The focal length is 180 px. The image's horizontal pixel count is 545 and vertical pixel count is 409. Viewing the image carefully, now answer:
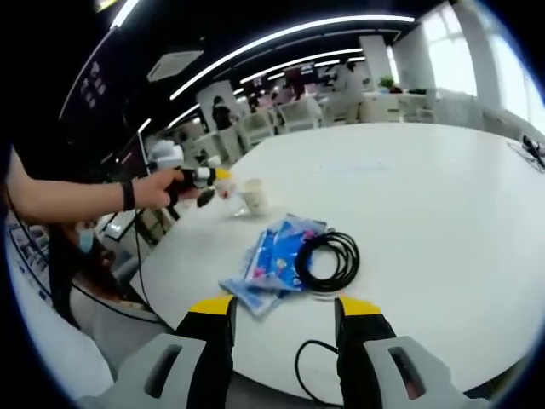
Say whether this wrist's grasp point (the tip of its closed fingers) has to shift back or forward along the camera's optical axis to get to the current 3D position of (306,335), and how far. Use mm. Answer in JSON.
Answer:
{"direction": "forward", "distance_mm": 82}

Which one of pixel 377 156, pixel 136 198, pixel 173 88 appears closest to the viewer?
pixel 136 198

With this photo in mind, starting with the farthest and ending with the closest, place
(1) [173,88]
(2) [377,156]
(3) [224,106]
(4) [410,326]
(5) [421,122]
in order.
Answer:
(1) [173,88], (3) [224,106], (5) [421,122], (2) [377,156], (4) [410,326]

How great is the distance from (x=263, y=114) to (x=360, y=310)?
2.971 m

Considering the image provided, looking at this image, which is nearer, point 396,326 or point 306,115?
point 396,326

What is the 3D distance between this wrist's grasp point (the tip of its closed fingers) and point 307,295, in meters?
0.157

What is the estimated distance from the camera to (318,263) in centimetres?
30.2

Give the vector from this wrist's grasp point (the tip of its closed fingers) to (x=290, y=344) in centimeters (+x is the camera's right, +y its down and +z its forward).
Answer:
(0.2, 13.2, 7.6)

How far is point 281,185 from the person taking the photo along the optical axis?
1.888 ft

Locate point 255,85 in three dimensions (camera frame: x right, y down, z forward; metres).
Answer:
(-0.500, -2.434, 2.823)

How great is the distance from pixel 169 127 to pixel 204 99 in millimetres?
1275

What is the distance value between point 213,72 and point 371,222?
538.9 cm

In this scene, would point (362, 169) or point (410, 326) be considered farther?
point (362, 169)

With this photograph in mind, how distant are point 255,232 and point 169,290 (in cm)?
26.7

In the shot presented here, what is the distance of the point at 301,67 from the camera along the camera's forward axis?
7.972 ft

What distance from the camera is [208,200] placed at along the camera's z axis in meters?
0.656

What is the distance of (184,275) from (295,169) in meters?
0.502

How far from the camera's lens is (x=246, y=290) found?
0.285 meters

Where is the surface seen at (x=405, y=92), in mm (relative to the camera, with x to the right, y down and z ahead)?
(2285, -2192, 2149)

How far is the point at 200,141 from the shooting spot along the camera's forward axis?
3606 millimetres

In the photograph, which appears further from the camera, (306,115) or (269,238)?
(306,115)

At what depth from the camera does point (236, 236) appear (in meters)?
0.437

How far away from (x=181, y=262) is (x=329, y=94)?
288.9 cm

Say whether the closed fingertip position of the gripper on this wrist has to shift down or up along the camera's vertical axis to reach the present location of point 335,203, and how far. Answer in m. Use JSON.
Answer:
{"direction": "up", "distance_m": 0.076}

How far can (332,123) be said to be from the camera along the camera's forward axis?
2.684m

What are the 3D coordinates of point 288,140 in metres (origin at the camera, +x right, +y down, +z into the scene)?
(0.043, -0.426, 1.010)

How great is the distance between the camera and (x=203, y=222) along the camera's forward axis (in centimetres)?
54.2
